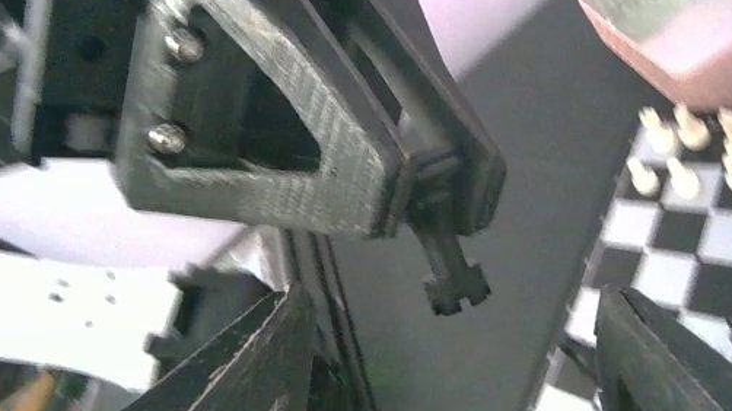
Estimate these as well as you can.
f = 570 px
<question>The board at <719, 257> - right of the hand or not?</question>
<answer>yep</answer>
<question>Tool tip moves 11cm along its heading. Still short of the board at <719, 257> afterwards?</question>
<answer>yep</answer>
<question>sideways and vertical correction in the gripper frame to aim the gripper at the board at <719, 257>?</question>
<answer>15.3cm to the right; 13.6cm down</answer>
